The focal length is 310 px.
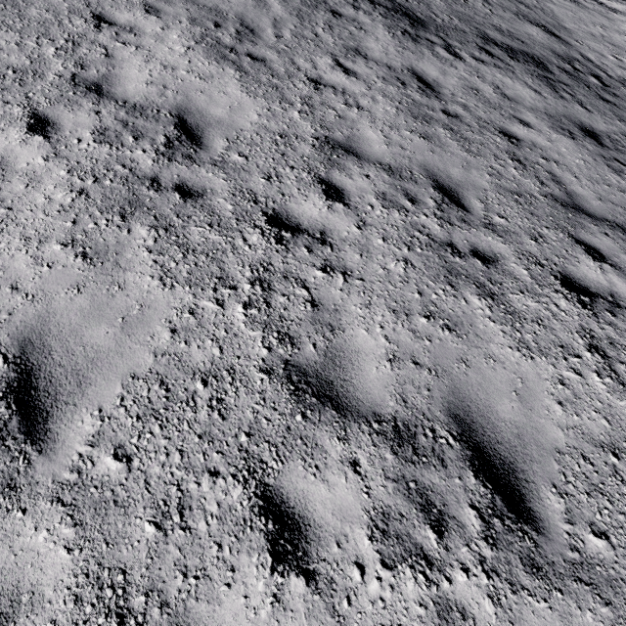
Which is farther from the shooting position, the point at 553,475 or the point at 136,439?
the point at 553,475

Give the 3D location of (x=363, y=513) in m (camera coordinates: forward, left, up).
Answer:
(2.57, -0.41, -1.64)

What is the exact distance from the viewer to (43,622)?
6.62 ft

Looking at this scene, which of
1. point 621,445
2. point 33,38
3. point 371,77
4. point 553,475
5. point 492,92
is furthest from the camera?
point 492,92

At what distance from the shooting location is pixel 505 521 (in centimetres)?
268

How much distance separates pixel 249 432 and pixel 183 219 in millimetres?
2703

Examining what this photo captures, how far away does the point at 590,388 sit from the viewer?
11.6ft

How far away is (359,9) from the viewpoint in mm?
8984

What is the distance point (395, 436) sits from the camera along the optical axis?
2916 millimetres

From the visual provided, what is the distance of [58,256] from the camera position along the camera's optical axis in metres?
3.35

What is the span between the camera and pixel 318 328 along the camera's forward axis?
11.1 feet

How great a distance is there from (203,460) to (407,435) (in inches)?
71.9

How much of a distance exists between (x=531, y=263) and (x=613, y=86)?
11175 millimetres

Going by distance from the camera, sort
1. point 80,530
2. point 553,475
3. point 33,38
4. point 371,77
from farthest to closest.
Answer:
point 371,77 > point 33,38 > point 553,475 > point 80,530

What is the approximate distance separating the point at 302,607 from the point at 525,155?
7.97 meters

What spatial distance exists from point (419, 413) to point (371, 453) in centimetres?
64

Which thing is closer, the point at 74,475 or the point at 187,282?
the point at 74,475

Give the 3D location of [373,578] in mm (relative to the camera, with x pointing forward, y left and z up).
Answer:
(2361, -454, -2003)

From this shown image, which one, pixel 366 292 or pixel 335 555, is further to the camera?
pixel 366 292

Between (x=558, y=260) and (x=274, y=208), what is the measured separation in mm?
4203

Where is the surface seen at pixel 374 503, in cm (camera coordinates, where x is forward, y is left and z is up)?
(262, -51, -159)

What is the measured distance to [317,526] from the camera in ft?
8.14

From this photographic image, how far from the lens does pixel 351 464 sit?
2.75m
